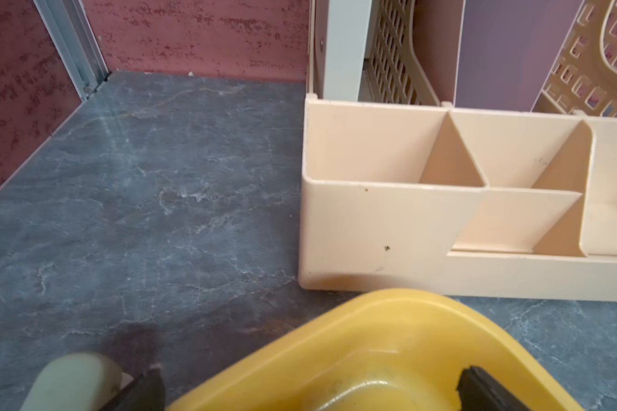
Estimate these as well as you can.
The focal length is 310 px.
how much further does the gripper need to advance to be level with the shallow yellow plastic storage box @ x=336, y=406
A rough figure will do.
4 cm
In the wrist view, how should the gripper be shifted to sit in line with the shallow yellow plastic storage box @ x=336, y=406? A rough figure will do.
1 cm right and 7 cm down
